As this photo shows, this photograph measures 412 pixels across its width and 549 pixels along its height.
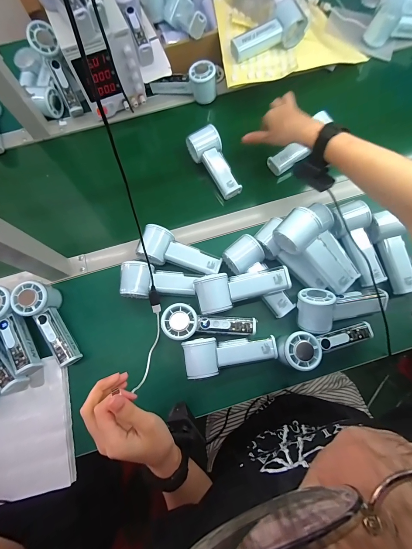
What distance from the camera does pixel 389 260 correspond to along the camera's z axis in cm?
45.9

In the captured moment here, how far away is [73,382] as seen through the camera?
447 millimetres

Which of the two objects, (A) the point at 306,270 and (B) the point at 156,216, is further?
(B) the point at 156,216

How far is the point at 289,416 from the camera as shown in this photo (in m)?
0.508

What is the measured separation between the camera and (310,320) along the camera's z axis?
0.416m

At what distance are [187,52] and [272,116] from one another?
31.1 centimetres

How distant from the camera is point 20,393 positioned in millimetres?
431

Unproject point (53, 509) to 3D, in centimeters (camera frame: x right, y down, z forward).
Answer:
(-30.9, 47.6, 51.5)

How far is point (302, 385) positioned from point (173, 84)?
73.3 centimetres

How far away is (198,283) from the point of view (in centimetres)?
40.9

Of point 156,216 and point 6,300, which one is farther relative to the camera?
point 156,216

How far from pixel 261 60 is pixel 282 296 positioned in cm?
51.4

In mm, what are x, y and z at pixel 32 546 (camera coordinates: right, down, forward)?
(-318, 499, 468)

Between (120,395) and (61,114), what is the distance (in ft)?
2.131

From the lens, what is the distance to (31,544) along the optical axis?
1.532 ft

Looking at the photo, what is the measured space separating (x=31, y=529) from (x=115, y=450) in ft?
1.449

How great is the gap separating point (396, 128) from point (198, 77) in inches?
24.23

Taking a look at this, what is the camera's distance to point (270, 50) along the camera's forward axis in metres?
0.563

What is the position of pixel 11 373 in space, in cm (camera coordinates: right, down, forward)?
(-30.8, 15.6, 40.2)

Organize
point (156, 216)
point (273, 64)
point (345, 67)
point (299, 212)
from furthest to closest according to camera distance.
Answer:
point (156, 216) > point (345, 67) > point (273, 64) > point (299, 212)

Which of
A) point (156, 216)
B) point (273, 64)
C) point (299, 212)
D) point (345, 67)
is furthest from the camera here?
point (156, 216)

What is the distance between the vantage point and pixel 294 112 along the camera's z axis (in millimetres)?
428

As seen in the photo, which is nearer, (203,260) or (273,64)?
(203,260)
